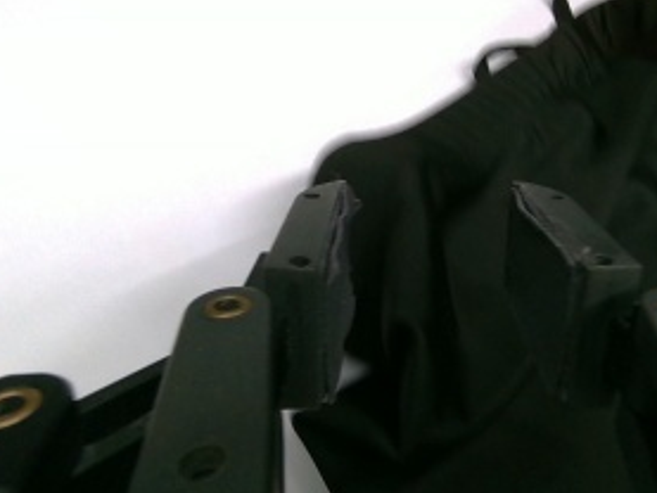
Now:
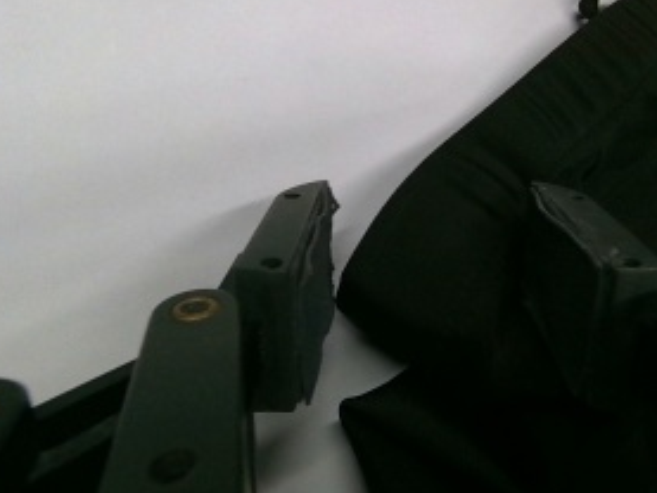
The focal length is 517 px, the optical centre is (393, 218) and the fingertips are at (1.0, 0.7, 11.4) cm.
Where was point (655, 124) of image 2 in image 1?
[541, 153]
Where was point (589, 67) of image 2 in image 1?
[492, 110]
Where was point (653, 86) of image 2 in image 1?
[538, 124]
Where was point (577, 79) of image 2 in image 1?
[486, 118]
